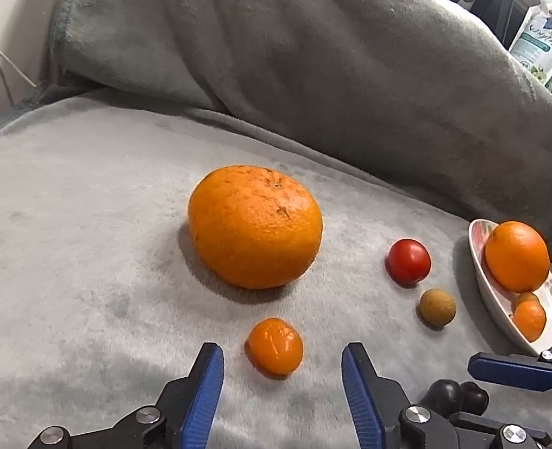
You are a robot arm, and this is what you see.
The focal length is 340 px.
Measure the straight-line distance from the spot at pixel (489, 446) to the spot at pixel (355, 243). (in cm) 19.1 cm
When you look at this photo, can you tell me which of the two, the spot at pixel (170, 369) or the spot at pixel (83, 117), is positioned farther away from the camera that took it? the spot at pixel (83, 117)
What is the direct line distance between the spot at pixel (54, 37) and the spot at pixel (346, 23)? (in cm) 23.5 cm
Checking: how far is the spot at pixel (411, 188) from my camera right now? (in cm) 34.8 cm
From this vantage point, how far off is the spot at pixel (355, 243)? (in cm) 24.3 cm
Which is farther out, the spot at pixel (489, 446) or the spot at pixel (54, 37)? the spot at pixel (54, 37)
